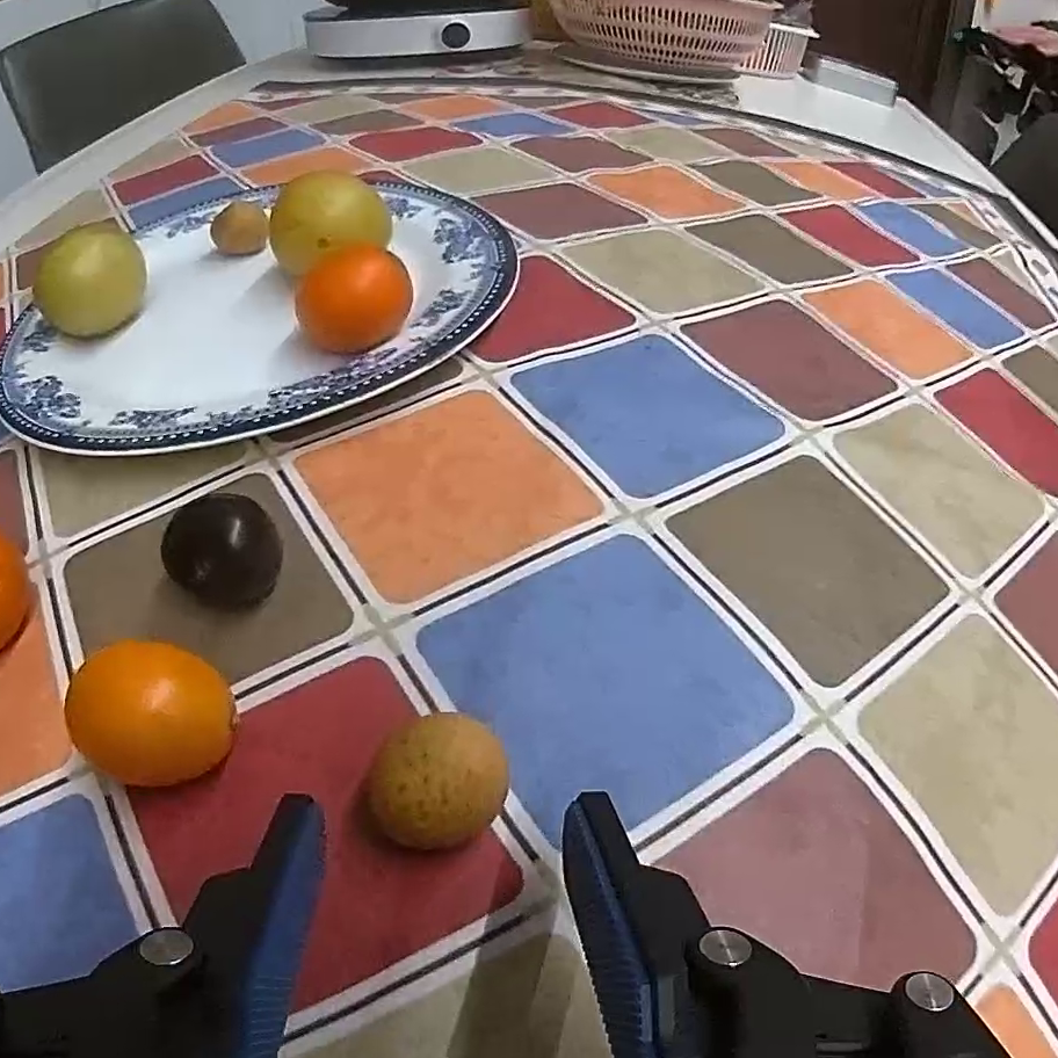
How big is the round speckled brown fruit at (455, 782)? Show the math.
Actual span ≈ 2.8 cm
Edge pixels: (364, 782), (509, 782)
Span in pixels = 509 - 364 = 145 px
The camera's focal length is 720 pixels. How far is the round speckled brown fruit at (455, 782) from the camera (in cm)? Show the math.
Depth = focal length · actual span / span in pixels = 720 · 2.8 / 145 = 13.9 cm
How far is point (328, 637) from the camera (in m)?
0.171
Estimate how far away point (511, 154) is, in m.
0.367
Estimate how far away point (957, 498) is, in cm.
19.2
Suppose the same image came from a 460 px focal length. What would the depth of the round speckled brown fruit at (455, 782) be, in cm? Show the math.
Depth = focal length · actual span / span in pixels = 460 · 2.8 / 145 = 8.9 cm
